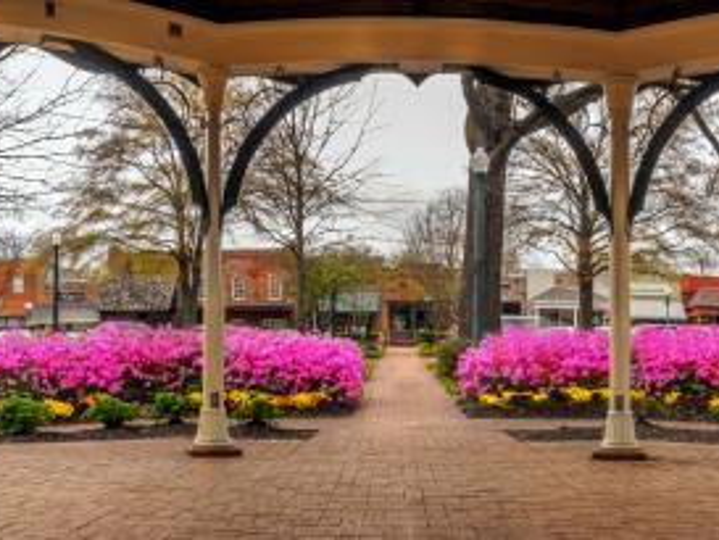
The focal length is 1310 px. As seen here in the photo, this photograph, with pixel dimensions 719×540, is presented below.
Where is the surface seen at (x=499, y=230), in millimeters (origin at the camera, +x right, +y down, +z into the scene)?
(2391, -676, 22448)

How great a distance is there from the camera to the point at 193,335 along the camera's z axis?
1635cm

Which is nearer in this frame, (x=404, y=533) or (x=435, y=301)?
(x=404, y=533)

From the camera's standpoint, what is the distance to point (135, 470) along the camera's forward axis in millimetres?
9773

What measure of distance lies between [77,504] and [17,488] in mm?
956

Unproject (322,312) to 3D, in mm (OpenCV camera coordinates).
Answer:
(-1685, 1929, 60049)

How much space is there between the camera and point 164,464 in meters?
10.2

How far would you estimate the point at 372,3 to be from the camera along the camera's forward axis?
10203 mm

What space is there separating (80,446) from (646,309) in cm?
6201

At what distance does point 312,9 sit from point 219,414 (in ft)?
11.4

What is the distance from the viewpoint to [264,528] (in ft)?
23.2

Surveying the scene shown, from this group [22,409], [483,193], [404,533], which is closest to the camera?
[404,533]

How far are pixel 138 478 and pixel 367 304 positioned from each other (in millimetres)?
49662

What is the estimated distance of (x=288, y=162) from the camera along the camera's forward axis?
28187mm

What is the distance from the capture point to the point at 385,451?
37.8ft

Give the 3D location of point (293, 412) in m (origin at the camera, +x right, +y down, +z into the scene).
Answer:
(-0.84, 1.81, 16.70)

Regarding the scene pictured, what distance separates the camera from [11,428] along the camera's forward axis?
13.2 m

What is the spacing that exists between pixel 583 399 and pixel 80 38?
27.9ft

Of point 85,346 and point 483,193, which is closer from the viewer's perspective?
point 85,346

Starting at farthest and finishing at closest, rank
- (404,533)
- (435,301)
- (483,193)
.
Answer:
(435,301) > (483,193) > (404,533)

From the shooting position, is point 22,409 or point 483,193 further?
point 483,193

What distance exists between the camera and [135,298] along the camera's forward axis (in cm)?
5136

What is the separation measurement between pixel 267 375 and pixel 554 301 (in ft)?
150
